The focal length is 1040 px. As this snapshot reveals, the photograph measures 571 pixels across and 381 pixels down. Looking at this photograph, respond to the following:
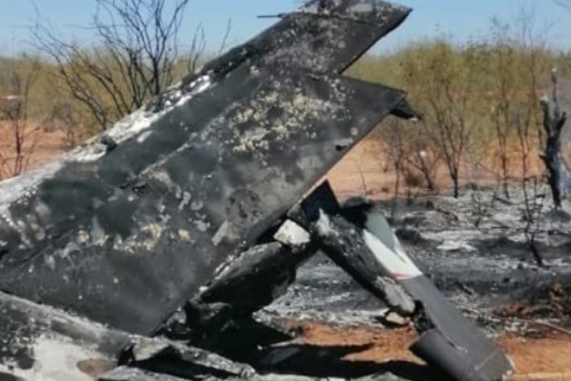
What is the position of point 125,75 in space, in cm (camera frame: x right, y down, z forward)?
(-204, -147, 1313)

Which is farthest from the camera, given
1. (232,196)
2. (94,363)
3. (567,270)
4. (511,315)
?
(567,270)

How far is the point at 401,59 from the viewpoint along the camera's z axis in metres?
19.9

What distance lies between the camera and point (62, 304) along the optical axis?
15.6 feet

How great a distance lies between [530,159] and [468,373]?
13.9 m

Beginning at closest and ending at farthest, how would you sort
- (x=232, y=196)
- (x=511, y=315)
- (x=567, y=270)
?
(x=232, y=196) → (x=511, y=315) → (x=567, y=270)

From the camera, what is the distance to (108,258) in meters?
4.94

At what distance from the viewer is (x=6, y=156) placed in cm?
2193

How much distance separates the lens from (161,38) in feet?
39.6

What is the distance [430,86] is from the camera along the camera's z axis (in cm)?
1774

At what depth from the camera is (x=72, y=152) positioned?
5611mm

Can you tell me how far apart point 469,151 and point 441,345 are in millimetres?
12016

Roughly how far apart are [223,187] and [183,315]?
3.17 feet

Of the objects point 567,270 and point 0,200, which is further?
point 567,270

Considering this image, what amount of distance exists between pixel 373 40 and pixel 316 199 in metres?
0.96

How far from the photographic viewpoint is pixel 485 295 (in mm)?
8563

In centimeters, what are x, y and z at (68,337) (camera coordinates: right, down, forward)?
(-92, 63, 435)

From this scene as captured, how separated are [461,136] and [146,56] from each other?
20.8 feet

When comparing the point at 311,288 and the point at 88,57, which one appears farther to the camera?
the point at 88,57

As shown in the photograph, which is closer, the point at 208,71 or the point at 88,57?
the point at 208,71

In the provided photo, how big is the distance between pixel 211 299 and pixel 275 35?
1583 millimetres

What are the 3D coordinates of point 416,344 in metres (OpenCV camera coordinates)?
(0.69, 0.82, 5.59)

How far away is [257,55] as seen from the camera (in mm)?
5923
